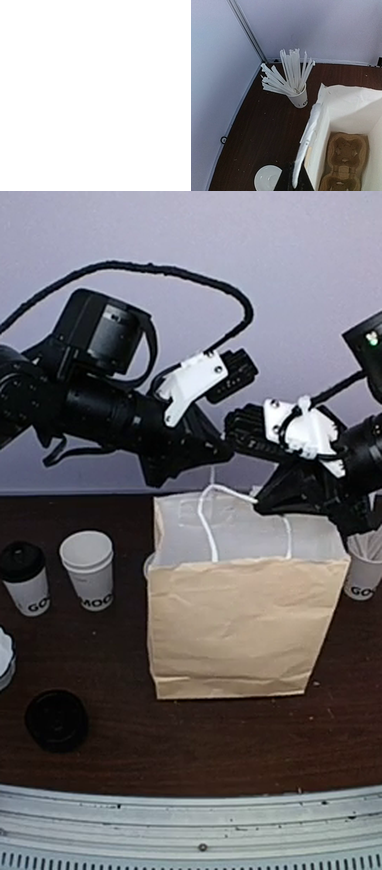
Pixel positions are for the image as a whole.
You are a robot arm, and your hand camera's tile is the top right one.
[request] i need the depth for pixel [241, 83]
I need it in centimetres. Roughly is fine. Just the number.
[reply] 72
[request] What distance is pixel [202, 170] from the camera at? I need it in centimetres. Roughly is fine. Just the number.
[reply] 48
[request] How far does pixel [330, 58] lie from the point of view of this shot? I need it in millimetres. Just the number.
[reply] 702
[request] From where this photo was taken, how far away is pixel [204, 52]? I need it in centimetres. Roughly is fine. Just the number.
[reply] 48
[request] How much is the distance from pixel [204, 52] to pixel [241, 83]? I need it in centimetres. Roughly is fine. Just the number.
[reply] 28
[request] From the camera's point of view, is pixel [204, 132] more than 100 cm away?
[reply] Nope.
